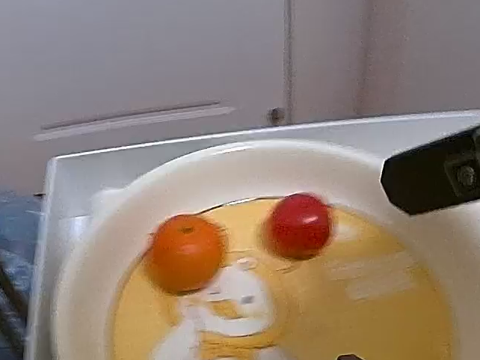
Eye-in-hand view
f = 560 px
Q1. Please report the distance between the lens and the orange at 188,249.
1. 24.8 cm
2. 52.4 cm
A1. 1

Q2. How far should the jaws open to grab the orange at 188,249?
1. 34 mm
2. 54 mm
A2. 1

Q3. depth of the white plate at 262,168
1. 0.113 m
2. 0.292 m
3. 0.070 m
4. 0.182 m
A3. 2

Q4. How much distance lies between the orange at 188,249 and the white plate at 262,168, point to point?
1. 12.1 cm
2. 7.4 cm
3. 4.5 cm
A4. 2

